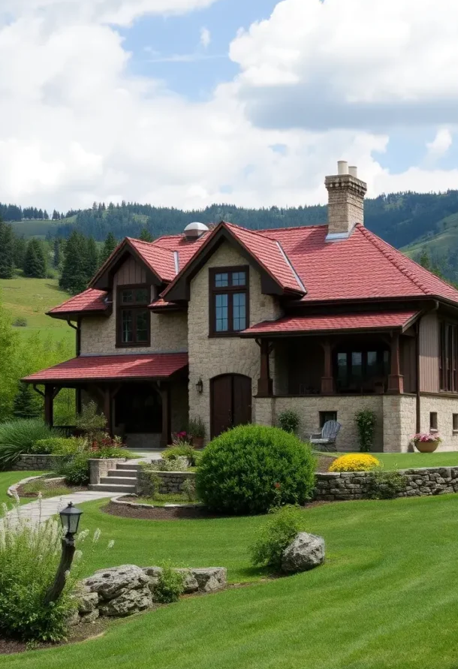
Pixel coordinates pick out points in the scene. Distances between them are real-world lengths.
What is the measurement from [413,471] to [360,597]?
9044 millimetres

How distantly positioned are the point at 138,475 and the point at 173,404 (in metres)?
9.87

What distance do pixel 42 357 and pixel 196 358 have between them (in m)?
21.5

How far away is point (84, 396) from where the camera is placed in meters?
36.8

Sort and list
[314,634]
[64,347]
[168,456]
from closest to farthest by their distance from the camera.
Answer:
[314,634] → [168,456] → [64,347]

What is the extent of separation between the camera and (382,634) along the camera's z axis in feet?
35.4

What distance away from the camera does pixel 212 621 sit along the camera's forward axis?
41.0 feet

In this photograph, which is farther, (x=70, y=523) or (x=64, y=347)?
(x=64, y=347)

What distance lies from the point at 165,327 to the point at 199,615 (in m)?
23.5

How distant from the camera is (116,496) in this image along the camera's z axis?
82.7 ft

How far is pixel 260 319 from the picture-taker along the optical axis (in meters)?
32.1

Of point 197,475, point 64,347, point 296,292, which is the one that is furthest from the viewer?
point 64,347

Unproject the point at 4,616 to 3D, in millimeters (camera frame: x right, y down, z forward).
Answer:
(-2855, 3574, 13030)

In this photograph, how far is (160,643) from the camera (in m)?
11.8

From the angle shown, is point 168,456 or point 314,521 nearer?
point 314,521

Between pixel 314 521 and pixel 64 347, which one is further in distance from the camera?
pixel 64 347

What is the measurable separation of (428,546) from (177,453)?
1211 cm

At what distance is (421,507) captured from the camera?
64.4ft

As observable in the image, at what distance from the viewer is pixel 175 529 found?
20347mm

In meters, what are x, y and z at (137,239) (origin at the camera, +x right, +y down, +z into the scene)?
(-3.24, -3.33, 35.98)

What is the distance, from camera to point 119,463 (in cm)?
2840

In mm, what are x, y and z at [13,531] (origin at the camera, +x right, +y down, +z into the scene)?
(-2874, 2619, 13652)

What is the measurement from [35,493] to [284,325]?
9.12 m
